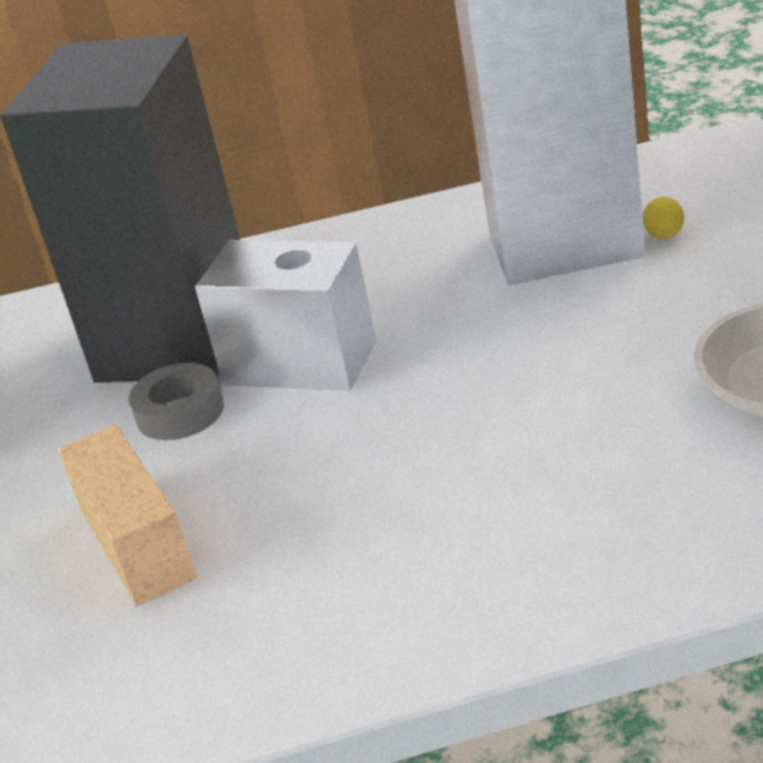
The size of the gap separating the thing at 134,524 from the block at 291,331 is 105 mm.
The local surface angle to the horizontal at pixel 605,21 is 90°.
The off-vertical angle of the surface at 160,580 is 0°.
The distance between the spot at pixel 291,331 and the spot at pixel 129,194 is 129 mm.
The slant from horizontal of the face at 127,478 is 0°.
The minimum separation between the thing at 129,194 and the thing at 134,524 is 108 mm.
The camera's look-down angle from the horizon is 35°.
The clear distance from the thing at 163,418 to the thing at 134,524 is 45 mm.
